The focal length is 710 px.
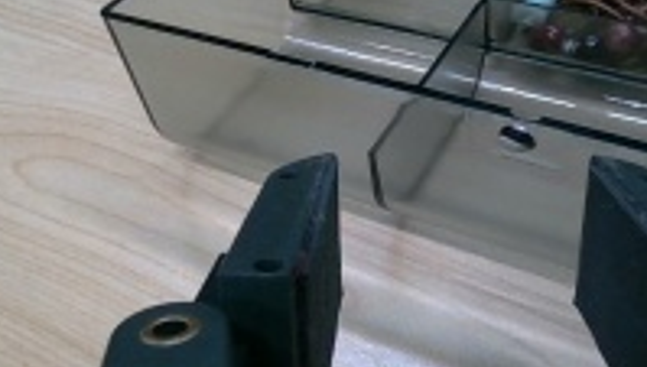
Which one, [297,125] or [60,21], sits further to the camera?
[60,21]

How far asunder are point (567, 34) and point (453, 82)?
0.039 m

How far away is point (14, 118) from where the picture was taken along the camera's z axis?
0.689 feet

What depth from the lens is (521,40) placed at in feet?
0.607

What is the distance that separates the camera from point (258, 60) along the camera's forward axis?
133 millimetres

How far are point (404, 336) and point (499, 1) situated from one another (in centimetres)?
9.1

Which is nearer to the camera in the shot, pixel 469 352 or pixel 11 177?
pixel 469 352

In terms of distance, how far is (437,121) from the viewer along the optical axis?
4.74 inches

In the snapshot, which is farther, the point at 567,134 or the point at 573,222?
the point at 573,222

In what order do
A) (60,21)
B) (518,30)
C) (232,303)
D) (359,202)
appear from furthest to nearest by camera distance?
(60,21)
(518,30)
(359,202)
(232,303)

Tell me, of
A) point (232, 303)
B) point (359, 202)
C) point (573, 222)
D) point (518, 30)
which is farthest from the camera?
point (518, 30)

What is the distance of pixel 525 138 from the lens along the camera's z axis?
0.364 ft

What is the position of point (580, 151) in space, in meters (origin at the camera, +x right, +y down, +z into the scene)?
(0.039, -0.005, 0.103)

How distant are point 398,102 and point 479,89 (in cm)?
6.8

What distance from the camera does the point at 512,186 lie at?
125mm

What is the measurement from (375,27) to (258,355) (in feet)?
0.507

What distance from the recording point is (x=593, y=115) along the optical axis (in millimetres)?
170

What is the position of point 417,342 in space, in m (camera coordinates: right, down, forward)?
(0.019, 0.031, 0.137)

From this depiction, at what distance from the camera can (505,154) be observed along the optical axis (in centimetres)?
11.8

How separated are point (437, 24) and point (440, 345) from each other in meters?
0.109

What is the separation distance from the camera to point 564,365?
0.128 meters

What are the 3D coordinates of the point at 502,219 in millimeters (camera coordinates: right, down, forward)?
(35, 7, 135)

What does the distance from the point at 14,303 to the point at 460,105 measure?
0.108 meters
